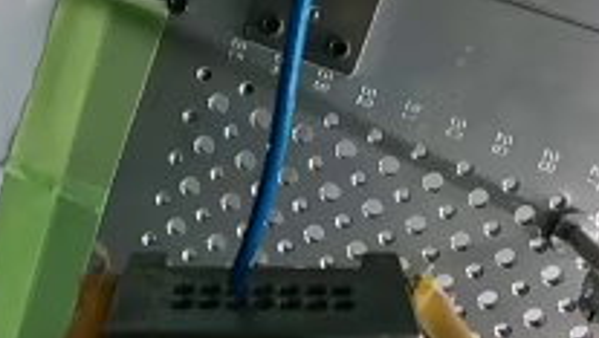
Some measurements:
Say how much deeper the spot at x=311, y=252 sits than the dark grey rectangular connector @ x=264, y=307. 0.268 m
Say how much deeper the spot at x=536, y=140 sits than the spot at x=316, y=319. 0.254 m
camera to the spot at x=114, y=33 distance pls 0.386 m
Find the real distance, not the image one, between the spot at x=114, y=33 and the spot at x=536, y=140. 0.189 m
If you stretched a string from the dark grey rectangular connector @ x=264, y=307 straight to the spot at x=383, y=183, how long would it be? 0.264 m
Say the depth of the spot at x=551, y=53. 0.366 m
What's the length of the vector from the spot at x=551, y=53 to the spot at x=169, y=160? 0.169 m
